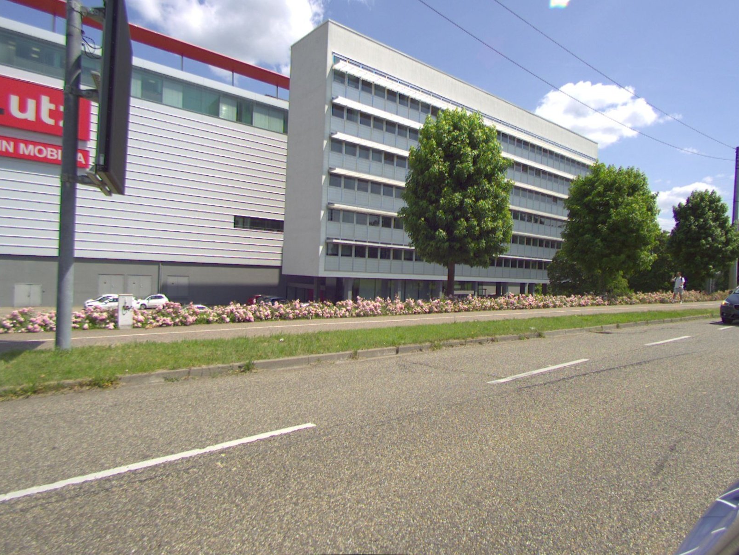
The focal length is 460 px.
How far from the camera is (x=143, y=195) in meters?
50.4

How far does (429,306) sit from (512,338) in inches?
232

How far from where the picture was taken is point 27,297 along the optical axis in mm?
44314

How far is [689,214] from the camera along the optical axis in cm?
3295

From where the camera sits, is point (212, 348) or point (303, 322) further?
point (303, 322)

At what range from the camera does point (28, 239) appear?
144ft

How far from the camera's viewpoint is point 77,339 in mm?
8925

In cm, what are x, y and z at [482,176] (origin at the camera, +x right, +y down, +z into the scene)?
(448, -385, 1821)

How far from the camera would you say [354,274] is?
48.4m

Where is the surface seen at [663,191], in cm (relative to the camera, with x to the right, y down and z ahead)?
(1609, -454, 2525)

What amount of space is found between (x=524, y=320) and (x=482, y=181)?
6600mm

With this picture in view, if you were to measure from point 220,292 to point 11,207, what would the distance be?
72.6ft

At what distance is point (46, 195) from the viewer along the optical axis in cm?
4469

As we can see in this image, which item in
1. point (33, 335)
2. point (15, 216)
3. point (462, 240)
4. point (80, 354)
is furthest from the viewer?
point (15, 216)

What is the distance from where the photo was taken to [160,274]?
51.9 metres

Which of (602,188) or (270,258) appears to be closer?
(602,188)

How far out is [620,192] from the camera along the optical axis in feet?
81.5

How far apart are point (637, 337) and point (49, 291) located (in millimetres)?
51418

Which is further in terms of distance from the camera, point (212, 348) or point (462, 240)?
point (462, 240)

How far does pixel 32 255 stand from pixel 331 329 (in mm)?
46727

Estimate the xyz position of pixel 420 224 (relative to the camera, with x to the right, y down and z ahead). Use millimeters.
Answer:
(2032, -2038, 18322)

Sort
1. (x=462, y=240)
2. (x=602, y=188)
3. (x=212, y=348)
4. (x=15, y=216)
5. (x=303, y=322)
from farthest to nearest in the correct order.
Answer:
1. (x=15, y=216)
2. (x=602, y=188)
3. (x=462, y=240)
4. (x=303, y=322)
5. (x=212, y=348)

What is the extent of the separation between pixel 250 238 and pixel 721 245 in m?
47.7
